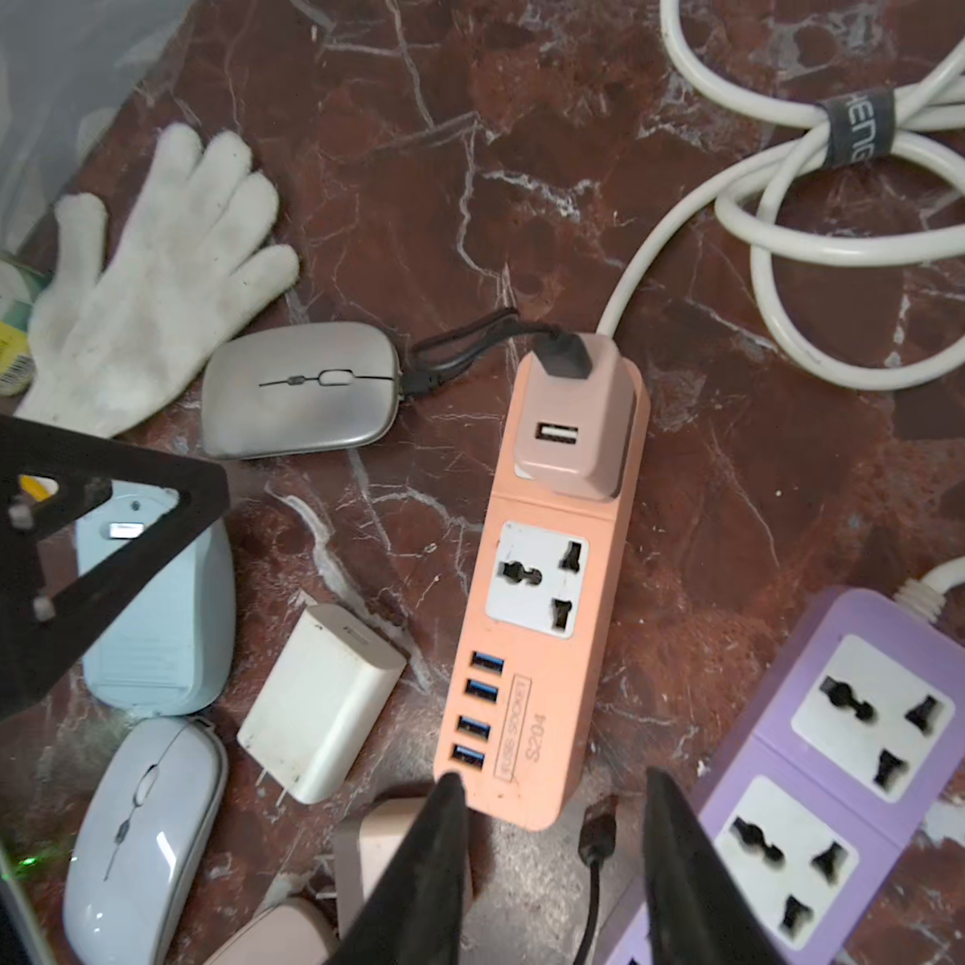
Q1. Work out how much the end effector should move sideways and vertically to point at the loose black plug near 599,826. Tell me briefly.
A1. About 1.6 centimetres right and 9.8 centimetres down.

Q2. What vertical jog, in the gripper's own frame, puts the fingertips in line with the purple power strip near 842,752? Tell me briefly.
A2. It's 5.3 centimetres down.

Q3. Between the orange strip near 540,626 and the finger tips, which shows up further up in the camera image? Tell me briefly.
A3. The orange strip near 540,626 is further up in the camera image.

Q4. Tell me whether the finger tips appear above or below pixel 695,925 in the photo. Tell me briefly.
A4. The finger tips appear above pixel 695,925 in the photo.

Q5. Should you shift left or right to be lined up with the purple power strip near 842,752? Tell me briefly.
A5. I'm going with right.

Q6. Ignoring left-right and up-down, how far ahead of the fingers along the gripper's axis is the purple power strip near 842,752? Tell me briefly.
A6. 5.2 centimetres ahead.

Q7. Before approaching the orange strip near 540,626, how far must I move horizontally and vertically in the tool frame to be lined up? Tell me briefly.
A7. Shift 0.5 centimetres left and 4.1 centimetres down.

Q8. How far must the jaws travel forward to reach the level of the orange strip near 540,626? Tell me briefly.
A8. The orange strip near 540,626 is 9.0 centimetres ahead.

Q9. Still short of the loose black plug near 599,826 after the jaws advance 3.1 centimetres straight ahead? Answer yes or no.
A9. Yes.

